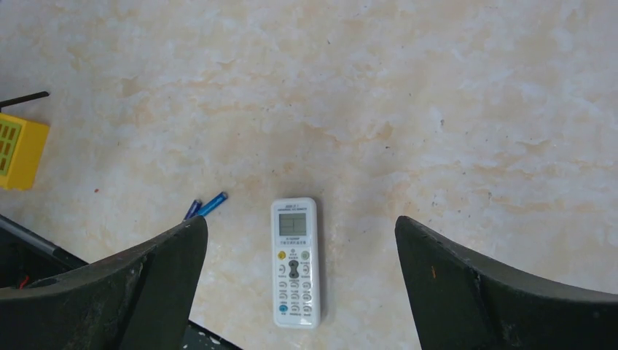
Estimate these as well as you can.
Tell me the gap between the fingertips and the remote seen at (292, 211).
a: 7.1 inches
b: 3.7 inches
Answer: a
